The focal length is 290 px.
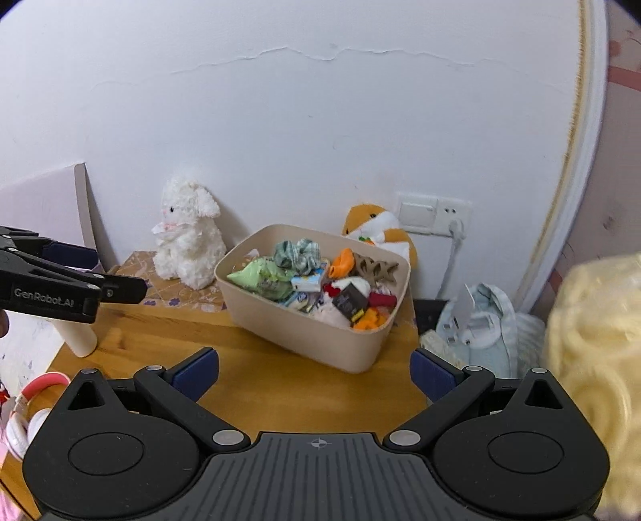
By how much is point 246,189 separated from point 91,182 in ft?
1.54

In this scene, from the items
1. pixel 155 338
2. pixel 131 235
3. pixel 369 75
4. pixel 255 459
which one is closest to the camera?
pixel 255 459

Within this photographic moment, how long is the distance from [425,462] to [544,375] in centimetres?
5.7

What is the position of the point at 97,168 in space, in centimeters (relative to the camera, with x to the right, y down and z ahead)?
(-57.7, -29.4, 58.2)

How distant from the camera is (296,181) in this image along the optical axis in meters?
0.59

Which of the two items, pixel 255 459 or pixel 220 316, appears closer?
pixel 255 459

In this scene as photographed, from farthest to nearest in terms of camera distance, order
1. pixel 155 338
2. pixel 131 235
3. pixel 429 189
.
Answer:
pixel 131 235
pixel 429 189
pixel 155 338

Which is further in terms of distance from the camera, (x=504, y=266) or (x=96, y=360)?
(x=504, y=266)

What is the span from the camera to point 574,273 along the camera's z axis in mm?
339

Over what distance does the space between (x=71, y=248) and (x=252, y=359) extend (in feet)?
1.15

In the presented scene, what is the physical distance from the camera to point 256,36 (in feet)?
1.31

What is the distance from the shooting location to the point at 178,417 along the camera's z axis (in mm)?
62

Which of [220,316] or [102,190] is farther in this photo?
[102,190]

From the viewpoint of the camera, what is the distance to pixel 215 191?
0.62 meters

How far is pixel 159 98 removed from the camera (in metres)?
0.48

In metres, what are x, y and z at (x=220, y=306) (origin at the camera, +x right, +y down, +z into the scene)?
(-0.197, 0.051, 0.579)

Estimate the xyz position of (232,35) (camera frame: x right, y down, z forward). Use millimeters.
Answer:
(-159, -455, 398)

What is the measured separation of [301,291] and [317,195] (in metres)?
0.23

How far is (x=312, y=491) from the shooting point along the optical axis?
42mm

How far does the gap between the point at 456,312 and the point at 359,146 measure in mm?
379

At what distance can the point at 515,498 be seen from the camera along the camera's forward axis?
0.109ft

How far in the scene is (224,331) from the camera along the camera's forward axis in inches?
20.78

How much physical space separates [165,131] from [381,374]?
644 millimetres
